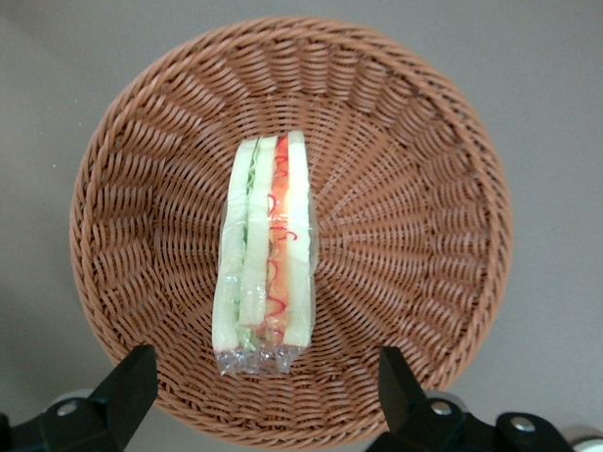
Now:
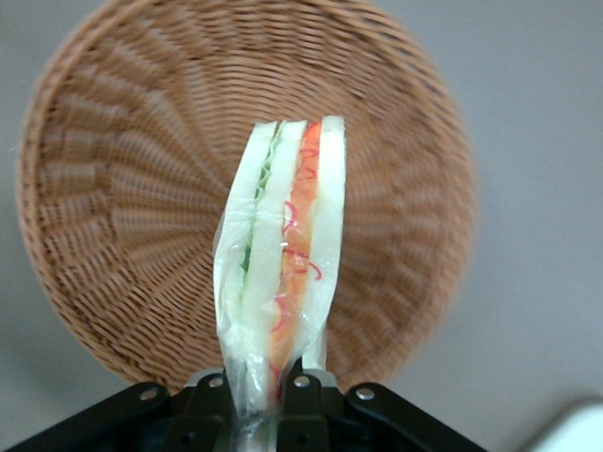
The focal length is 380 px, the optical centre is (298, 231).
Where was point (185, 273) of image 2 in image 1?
hidden
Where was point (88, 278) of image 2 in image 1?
[128, 300]
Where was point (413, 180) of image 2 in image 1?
[447, 221]
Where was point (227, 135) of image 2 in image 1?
hidden
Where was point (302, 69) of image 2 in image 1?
[350, 115]
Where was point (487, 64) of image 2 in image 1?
[509, 122]
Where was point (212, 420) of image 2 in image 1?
on the gripper
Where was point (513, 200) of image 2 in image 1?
[527, 243]
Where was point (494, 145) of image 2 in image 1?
[512, 193]
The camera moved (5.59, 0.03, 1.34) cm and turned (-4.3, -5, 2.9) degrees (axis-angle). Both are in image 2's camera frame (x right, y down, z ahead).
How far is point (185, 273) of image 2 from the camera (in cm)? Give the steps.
Match in image 1: hidden, so can't triangulate
Depth by eye: about 29.9 cm
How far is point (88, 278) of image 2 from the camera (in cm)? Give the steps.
Match in image 1: (128, 300)
Lens distortion: small
Corrected for the turn = (128, 300) rotated by (4.3, 5, -2.9) degrees = (171, 276)
Shift in x = 171 - 88 = 83 px
Pixels from centre = 171 - 298 = -127 px
Depth = (focal length * move right - pixels from centre * move ahead) / shift = (380 * 5.59 - (-127) * 1.34) / 83 = (2124.2 - (-170.18)) / 83 = 2294.38 / 83 = 27.6 cm
